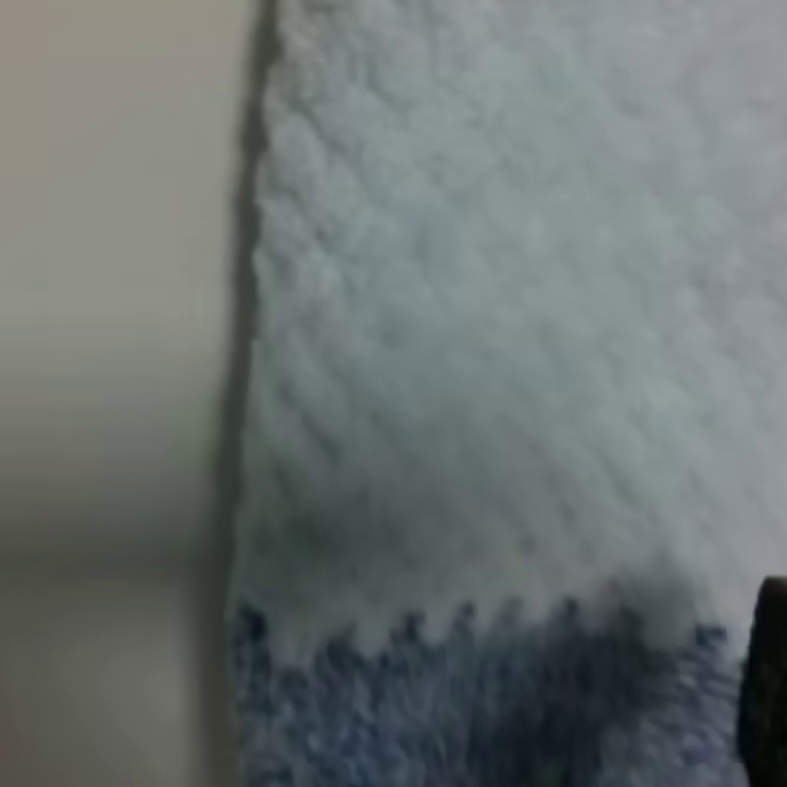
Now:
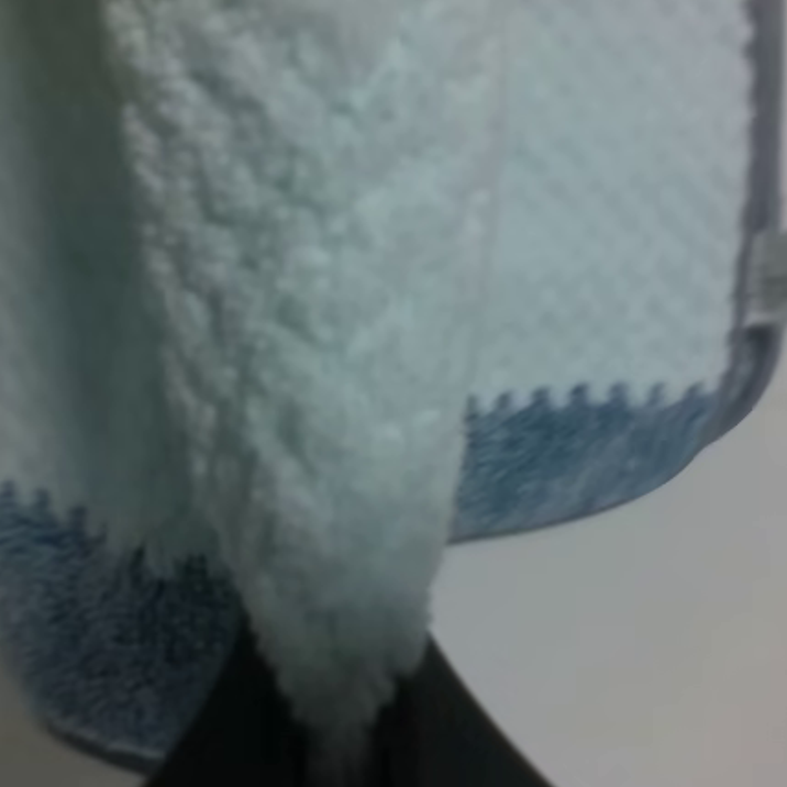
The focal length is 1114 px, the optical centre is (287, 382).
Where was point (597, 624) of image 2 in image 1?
out of view
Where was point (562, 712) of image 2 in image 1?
out of view
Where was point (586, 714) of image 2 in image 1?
out of view
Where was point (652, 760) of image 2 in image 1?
out of view
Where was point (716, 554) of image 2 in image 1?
out of view
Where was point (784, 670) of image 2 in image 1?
out of view
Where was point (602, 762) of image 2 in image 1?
out of view
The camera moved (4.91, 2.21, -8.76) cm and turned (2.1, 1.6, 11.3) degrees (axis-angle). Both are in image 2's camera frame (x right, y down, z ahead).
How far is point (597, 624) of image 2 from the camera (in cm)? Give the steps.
In image 1: out of view, so can't triangulate
Depth by eye ≈ 28.8 cm
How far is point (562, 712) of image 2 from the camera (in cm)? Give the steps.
In image 1: out of view, so can't triangulate
Depth by eye ≈ 29.5 cm
